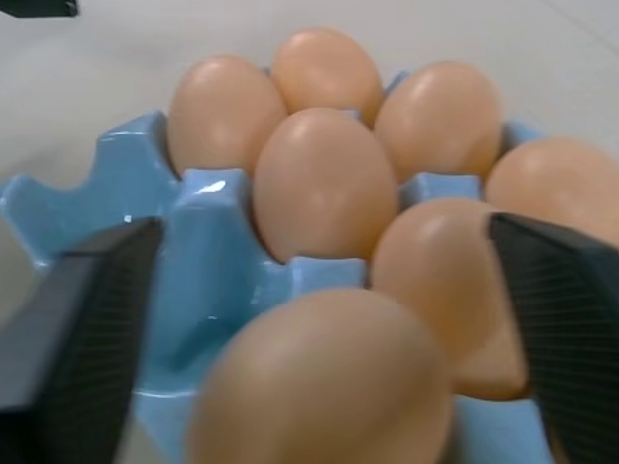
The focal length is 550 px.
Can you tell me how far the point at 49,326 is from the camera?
0.207ft

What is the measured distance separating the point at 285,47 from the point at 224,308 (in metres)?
0.10

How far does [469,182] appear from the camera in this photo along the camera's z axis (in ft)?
0.50

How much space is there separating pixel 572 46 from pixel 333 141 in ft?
0.72

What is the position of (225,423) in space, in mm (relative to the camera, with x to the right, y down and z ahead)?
(-13, 29, 84)

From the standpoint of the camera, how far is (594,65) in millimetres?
276

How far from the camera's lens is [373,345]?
8.9 centimetres

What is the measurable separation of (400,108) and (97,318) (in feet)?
0.40

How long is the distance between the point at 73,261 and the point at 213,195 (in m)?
0.07

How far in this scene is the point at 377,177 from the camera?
0.14 m

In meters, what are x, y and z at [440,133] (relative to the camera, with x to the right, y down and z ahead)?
(0.038, -0.029, 0.160)

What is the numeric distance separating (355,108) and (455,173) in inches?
1.72

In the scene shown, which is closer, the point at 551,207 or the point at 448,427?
the point at 448,427

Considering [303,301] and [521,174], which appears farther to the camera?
[521,174]

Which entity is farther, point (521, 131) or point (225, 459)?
point (521, 131)

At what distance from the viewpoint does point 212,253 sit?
14.0cm

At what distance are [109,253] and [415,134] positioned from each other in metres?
0.11

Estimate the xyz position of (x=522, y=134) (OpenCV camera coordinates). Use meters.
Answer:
(0.065, -0.030, 0.166)

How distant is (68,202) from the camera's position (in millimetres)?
160

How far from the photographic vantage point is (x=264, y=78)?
16.9 cm

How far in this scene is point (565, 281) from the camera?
0.255 feet
